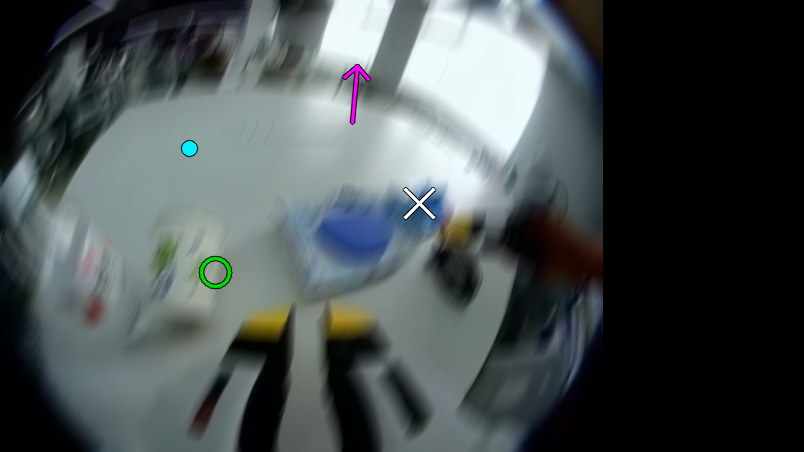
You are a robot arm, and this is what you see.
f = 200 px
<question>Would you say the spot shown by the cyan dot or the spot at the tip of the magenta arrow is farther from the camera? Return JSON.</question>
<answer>{"result": "spot at the tip of the magenta arrow"}</answer>
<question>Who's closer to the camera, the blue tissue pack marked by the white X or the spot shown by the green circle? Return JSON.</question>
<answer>{"result": "spot shown by the green circle"}</answer>
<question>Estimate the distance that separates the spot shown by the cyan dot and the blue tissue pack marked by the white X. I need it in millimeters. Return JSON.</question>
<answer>{"result_mm": 431}</answer>
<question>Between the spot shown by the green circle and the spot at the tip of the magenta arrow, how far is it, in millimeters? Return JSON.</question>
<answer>{"result_mm": 3893}</answer>
